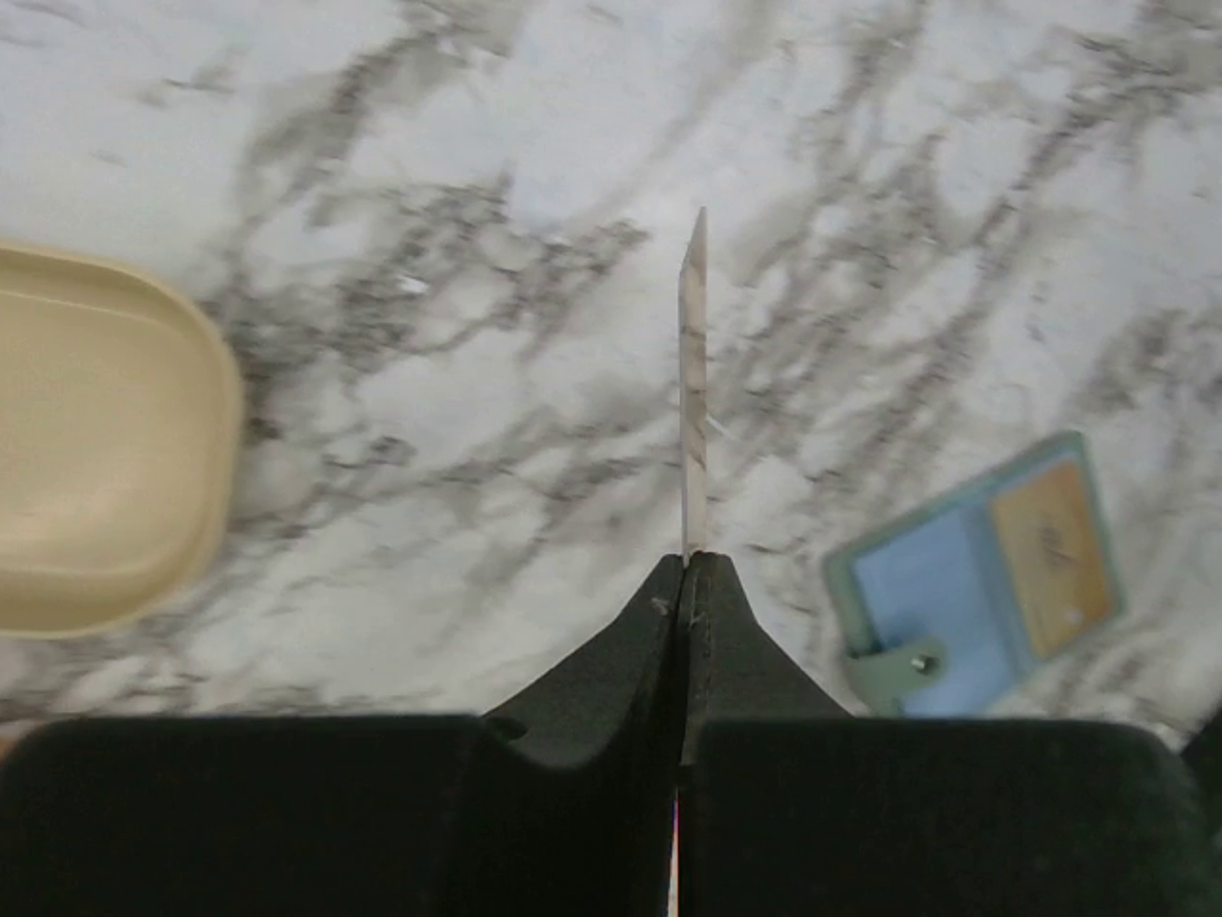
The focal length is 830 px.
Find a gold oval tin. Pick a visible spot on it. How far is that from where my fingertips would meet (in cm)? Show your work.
Where the fingertips would meet: at (689, 572), depth ≈ 14.9 cm
Gold oval tin: at (46, 459), depth ≈ 24.6 cm
Forward = object depth − fingertip depth = 24.6 − 14.9 = 9.7 cm
Right of the fingertips ≈ -19.8 cm
Down from the fingertips ≈ -2.1 cm
Distance = √(forward² + right² + down²) = √(9.7² + (-19.8)² + (-2.1)²) = 22.1 cm
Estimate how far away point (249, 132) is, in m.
0.269
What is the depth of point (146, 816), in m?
0.031
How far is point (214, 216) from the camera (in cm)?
26.5
